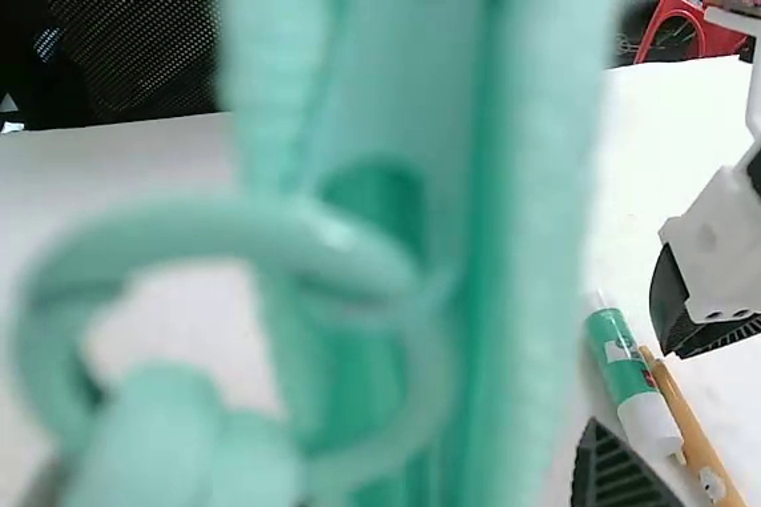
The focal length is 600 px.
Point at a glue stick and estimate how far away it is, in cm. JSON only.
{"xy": [645, 418], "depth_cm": 22.3}
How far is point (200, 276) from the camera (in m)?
0.296
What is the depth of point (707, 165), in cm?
35.1
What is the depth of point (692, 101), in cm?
39.5
